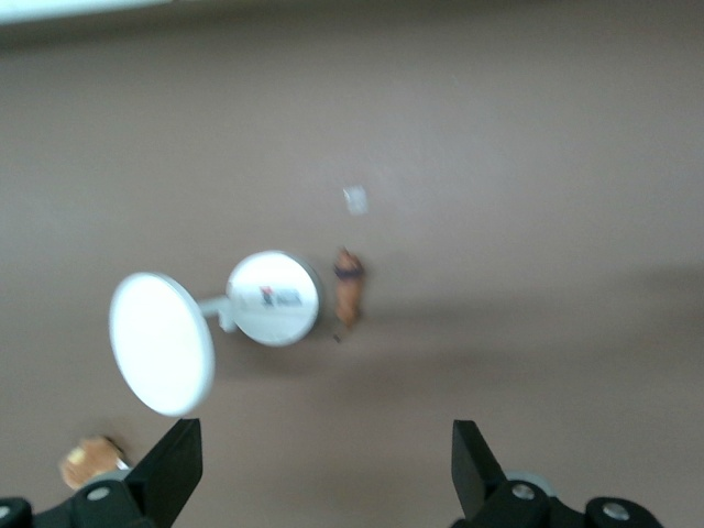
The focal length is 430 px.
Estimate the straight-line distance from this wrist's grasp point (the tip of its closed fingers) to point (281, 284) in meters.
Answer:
0.40

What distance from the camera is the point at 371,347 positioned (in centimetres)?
57.7

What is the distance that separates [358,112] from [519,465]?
51.4 cm

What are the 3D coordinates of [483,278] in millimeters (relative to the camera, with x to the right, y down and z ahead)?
(166, 13, 551)

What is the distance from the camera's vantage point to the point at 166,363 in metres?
0.35

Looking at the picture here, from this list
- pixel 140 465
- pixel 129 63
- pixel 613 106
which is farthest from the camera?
pixel 129 63

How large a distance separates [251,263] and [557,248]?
0.39 meters

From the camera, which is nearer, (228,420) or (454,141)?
(454,141)

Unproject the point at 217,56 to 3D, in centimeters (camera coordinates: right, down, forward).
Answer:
(-18.4, -28.2, 56.3)

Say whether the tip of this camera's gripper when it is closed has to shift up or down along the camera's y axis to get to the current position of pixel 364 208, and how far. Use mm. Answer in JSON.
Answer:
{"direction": "up", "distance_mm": 141}

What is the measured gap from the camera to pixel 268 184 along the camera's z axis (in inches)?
22.51

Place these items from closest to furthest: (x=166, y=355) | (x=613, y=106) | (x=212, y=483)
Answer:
(x=166, y=355), (x=613, y=106), (x=212, y=483)

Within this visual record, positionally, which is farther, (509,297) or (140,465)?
(509,297)

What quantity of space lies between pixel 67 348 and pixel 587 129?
780 mm

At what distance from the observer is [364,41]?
21.25 inches

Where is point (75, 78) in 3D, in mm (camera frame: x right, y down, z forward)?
(-390, -265, 589)

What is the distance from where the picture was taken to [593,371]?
545mm

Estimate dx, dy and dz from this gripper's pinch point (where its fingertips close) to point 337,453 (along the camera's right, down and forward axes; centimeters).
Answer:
(-1.5, 19.8, 43.3)

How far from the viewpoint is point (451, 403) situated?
1.874ft

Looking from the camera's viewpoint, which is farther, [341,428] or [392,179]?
[341,428]

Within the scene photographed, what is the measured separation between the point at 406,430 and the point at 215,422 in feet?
0.90

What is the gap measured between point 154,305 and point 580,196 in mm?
494

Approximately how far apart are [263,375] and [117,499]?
512mm

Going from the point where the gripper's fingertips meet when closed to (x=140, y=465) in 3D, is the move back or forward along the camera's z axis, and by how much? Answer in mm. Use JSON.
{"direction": "back", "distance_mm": 46}

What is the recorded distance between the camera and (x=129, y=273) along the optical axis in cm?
60.7

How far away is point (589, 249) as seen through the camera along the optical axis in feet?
1.75

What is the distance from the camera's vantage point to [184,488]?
135mm
